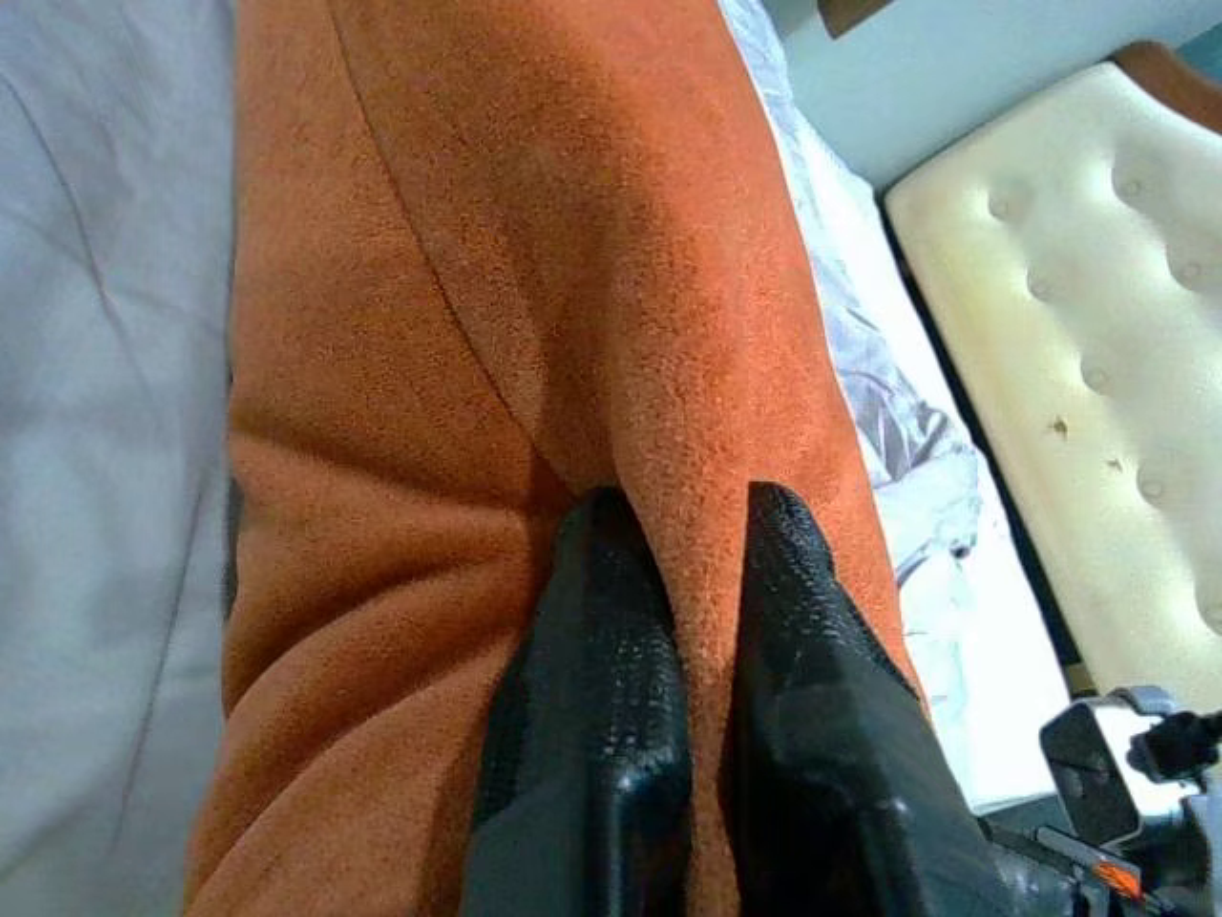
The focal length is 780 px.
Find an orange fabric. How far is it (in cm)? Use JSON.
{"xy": [524, 291], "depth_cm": 9.9}
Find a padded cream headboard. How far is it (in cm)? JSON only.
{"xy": [1100, 386], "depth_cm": 107.4}
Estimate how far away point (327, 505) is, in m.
0.109
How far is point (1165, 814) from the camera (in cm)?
22.3
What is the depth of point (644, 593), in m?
0.067
